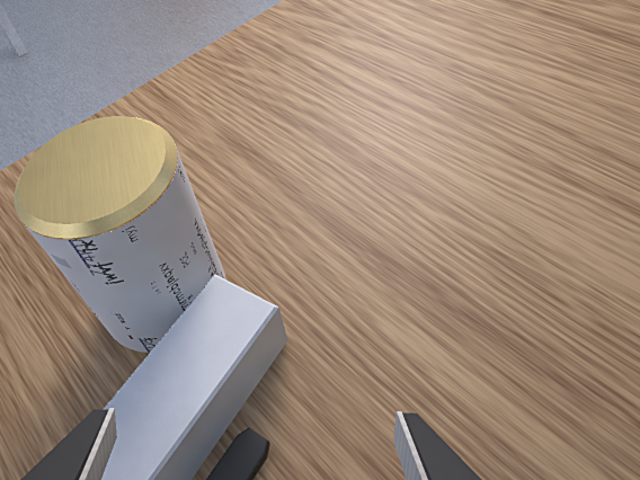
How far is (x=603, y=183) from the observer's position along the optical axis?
0.341m

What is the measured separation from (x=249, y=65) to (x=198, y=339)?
27.7cm

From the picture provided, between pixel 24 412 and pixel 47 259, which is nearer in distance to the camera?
pixel 24 412

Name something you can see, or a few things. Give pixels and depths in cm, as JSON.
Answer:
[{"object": "can", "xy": [120, 224], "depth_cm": 20.9}, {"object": "plug", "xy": [237, 467], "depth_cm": 24.6}, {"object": "block", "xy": [189, 391], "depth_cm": 23.8}]

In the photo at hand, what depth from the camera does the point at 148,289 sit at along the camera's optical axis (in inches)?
9.56

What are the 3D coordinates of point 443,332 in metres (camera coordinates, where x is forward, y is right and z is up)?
(0.288, 0.062, -0.048)

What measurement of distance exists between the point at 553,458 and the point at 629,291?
10.0cm

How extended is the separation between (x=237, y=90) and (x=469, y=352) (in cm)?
27.1

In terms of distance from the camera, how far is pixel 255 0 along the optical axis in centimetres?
186.8

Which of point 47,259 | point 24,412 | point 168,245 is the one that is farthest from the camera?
point 47,259

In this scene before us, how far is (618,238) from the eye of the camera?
0.316 metres

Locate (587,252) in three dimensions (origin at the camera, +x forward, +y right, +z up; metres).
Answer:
(0.311, 0.144, -0.007)

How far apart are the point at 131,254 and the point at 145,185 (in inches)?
1.20

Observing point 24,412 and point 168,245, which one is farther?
point 24,412

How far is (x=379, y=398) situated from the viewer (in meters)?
0.269

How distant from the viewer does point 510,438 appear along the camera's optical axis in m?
0.254

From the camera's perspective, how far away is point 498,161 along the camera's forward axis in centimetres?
35.9

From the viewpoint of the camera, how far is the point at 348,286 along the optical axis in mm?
309
